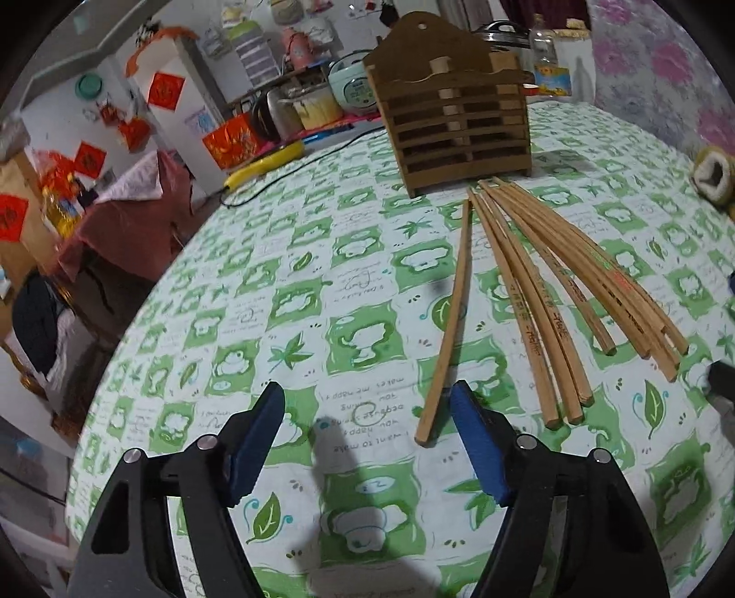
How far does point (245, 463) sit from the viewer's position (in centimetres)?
7.2

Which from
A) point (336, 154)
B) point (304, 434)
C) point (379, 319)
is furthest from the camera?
point (336, 154)

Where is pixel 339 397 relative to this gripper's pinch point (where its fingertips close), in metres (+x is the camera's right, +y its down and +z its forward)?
(-0.014, 0.007, 0.005)

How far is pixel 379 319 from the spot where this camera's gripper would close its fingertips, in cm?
4.6

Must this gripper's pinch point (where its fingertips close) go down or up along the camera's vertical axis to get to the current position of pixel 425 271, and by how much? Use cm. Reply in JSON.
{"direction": "up", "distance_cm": 6.2}

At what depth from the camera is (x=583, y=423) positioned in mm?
89

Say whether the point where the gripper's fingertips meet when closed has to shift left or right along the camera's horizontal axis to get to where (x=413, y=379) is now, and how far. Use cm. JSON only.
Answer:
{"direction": "right", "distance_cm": 2.1}

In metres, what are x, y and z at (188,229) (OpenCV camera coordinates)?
(-1.298, -0.601, 1.665)

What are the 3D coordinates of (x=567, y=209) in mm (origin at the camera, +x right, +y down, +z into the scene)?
(167, -87, 184)

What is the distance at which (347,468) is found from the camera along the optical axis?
10.9 cm

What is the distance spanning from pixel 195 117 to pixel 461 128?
2.490m

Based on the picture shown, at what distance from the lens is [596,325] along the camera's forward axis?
11.3cm

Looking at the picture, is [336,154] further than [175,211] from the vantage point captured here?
No

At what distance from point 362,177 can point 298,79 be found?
1.950 meters

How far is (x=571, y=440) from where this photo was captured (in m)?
0.087

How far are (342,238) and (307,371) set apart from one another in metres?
0.130

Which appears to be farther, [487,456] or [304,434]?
[304,434]

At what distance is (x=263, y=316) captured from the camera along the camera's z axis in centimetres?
19.8

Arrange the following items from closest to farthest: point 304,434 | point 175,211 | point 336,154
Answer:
point 304,434
point 336,154
point 175,211

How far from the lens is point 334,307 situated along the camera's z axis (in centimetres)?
18.2

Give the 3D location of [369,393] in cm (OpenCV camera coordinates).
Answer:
(0.0, 3.9, 13.3)

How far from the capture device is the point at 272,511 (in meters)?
0.100

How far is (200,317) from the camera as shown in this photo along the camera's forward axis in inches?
8.97

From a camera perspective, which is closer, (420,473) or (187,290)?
(420,473)

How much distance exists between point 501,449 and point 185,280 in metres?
0.369

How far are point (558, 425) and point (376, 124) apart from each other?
2.591ft
